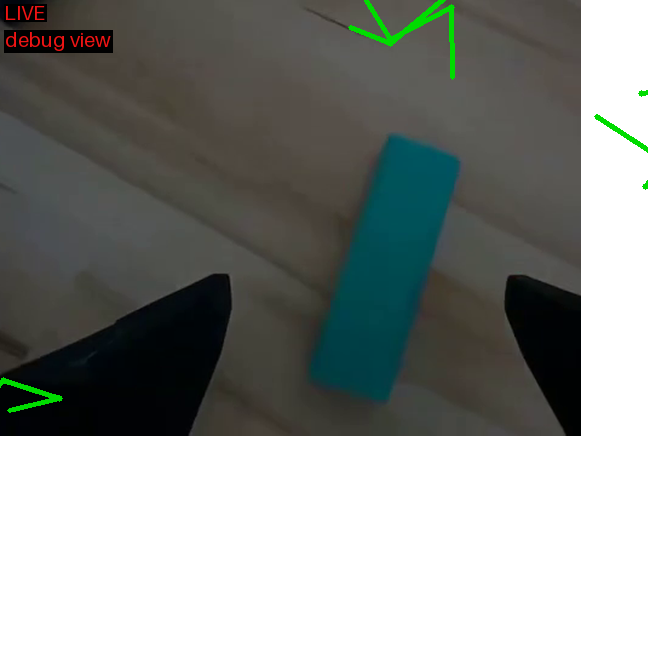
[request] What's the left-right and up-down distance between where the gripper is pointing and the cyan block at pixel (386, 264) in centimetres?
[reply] To point right at the cyan block at pixel (386, 264), I need to shift 0.5cm right and 0.3cm up.
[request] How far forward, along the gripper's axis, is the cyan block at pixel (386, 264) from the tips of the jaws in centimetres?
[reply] Measured along the approach axis, the fingertips are short of the cyan block at pixel (386, 264) by 0.8cm.
